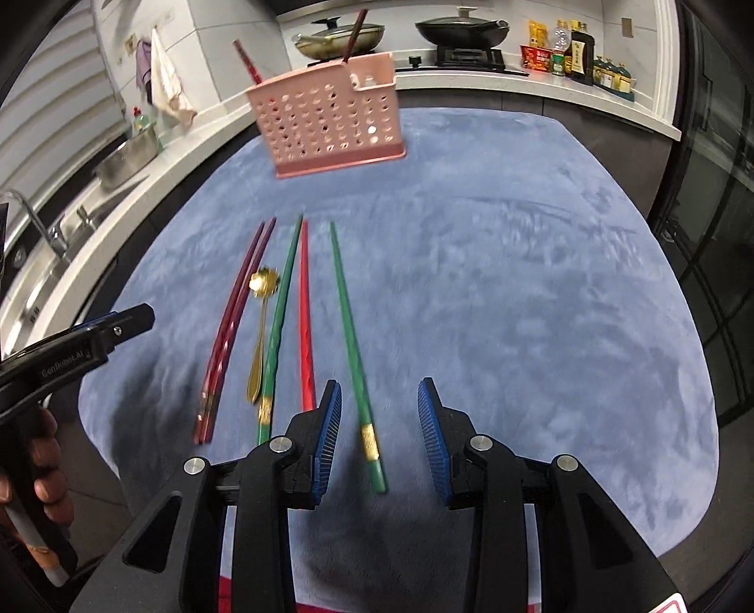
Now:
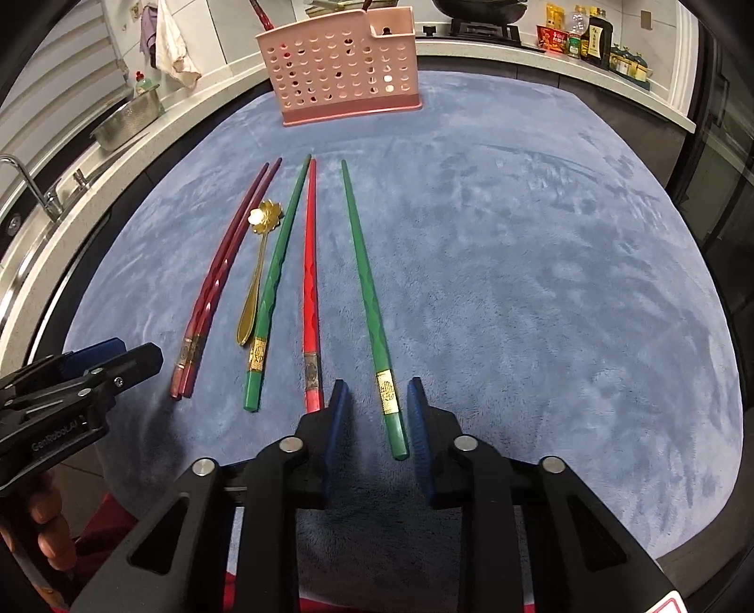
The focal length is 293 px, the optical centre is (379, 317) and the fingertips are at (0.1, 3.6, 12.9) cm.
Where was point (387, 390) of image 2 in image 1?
[369, 440]
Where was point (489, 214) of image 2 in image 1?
[461, 276]
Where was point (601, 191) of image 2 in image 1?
[574, 234]
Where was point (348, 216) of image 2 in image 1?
[336, 283]
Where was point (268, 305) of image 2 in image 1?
[272, 367]
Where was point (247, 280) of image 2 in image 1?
[252, 343]
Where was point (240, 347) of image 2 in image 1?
[250, 404]
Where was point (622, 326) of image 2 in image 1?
[582, 373]
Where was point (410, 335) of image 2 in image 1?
[389, 394]
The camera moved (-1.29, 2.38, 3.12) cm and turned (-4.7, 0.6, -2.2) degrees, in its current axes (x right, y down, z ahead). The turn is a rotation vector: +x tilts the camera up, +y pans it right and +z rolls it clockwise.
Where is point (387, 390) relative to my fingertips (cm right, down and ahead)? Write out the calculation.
Match in image 1: (369, 440)
Lens distortion: small
With the camera's turn undone = (369, 440) rotated by (4.7, -0.6, 2.2) degrees = (362, 412)
Shift in x = 362 - 387 = -25 px
Pixels from centre = 362 - 379 = -17 px
Depth = (focal length × move right - pixels from centre × move ahead) / shift = (293 × (-1.29) - (-17) × 3.12) / (-25) = (-377.97 - (-53.04)) / (-25) = -324.93 / (-25) = 13.0 cm
Right of the camera = (x - centre x) × depth / focal length = (387 - 379) × 13.0 / 293 = 0.4 cm
Down from the camera = (y - centre y) × depth / focal length = (390 - 317) × 13.0 / 293 = 3.2 cm
Offset = (right, down, depth) - fingertips = (0.4, 3.2, 13.0) - (0.1, 3.6, 12.9) = (0.3, -0.4, 0.1) cm
Is that point where the fingertips would close? yes
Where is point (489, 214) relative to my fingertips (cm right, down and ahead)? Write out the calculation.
Match in image 1: (461, 276)
Lens distortion: too large to triangulate
Depth by eye ≈ 18.1 cm
Right of the camera ≈ 7.5 cm
Down from the camera ≈ -7.0 cm
Offset = (right, down, depth) - fingertips = (7.5, -7.0, 18.1) - (0.1, 3.6, 12.9) = (7.4, -10.6, 5.2) cm
Is that point where the fingertips would close? no
